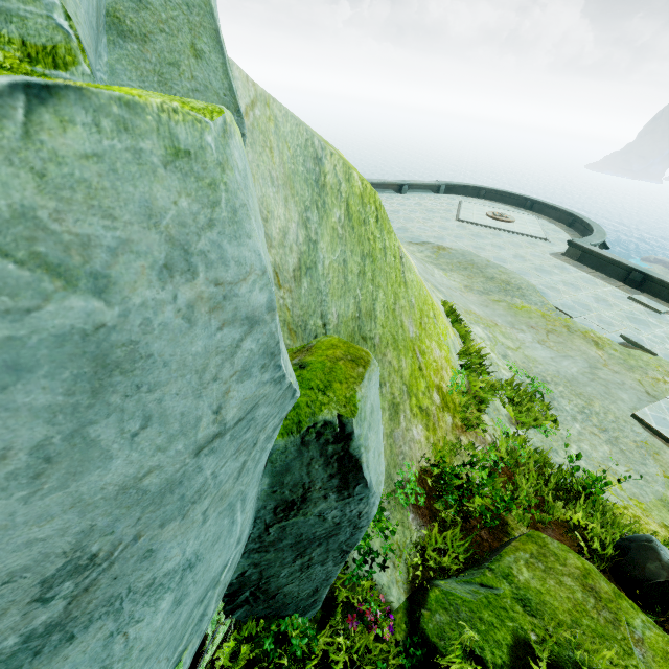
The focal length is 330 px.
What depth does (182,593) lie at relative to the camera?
1.68 m

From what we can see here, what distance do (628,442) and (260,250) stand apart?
948 cm

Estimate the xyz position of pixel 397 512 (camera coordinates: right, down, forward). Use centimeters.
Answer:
(85, 240, 451)

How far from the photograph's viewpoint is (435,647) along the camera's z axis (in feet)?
11.6

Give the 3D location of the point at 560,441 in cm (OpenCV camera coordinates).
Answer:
(470, 222, 695)

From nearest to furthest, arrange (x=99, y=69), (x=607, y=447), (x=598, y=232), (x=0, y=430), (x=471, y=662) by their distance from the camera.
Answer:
1. (x=0, y=430)
2. (x=99, y=69)
3. (x=471, y=662)
4. (x=607, y=447)
5. (x=598, y=232)

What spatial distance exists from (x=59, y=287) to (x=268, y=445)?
1.45 meters

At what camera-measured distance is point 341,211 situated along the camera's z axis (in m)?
3.93

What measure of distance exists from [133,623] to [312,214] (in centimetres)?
345

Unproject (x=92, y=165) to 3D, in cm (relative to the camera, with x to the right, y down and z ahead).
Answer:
(-50, -35, 70)

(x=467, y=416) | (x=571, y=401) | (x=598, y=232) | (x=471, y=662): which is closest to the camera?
(x=471, y=662)

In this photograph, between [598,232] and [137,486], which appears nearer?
[137,486]

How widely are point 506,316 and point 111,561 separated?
472 inches

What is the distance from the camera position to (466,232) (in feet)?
65.4

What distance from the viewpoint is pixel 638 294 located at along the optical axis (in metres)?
15.4

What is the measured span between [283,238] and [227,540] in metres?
2.68

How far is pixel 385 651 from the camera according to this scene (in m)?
3.60

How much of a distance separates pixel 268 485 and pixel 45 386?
1871 mm

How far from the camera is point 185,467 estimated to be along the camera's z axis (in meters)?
1.21

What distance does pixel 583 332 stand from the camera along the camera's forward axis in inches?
436

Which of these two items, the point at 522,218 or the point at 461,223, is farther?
the point at 522,218

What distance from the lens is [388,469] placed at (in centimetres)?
463
